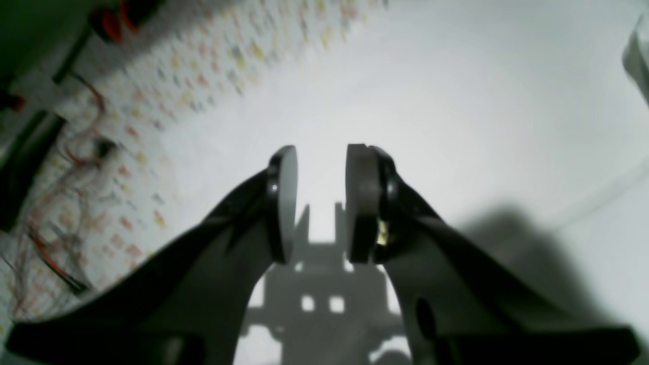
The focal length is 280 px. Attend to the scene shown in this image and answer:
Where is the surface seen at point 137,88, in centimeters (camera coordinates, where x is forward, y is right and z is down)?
(37.5, -26.4, -13.2)

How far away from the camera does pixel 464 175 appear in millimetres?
220

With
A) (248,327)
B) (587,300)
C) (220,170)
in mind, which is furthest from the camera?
(220,170)

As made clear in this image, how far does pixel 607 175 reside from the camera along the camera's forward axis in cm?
19.3

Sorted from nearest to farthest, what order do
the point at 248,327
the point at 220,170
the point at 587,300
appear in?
the point at 587,300 < the point at 248,327 < the point at 220,170

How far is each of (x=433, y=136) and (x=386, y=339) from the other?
166 mm

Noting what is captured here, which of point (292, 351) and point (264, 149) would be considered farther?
point (264, 149)

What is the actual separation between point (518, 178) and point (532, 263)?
6.3 cm

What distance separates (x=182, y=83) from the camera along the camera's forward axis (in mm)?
356

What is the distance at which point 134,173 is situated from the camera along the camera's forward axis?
32.3 centimetres

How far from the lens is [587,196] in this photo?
0.629ft

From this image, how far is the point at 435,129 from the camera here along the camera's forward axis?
241 mm

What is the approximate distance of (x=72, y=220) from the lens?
32.0 cm

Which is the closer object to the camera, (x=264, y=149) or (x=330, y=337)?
(x=330, y=337)

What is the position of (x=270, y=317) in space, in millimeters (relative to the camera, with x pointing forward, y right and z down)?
(222, -48, 106)

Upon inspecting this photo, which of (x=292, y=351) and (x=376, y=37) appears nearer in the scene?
(x=292, y=351)

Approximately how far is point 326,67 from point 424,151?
145 millimetres

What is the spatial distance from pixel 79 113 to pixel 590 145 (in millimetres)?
588

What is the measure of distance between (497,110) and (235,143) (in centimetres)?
25.3

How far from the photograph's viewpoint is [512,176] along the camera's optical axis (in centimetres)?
21.0

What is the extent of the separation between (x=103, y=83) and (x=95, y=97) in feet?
0.075

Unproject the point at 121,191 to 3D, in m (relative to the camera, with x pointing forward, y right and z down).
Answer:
(0.318, -0.241, 0.007)

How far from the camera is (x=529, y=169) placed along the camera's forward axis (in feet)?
0.684
